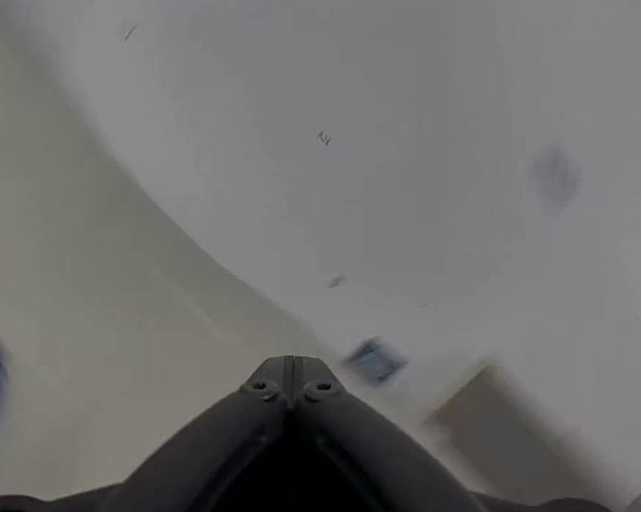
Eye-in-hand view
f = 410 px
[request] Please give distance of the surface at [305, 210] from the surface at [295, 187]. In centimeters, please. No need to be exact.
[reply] 8
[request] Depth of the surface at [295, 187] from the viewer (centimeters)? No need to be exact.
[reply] 117
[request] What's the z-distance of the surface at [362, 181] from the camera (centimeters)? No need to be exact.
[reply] 120
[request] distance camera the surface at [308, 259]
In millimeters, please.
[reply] 1241
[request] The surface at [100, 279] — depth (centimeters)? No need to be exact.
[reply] 60
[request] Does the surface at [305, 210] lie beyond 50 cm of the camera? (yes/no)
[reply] Yes
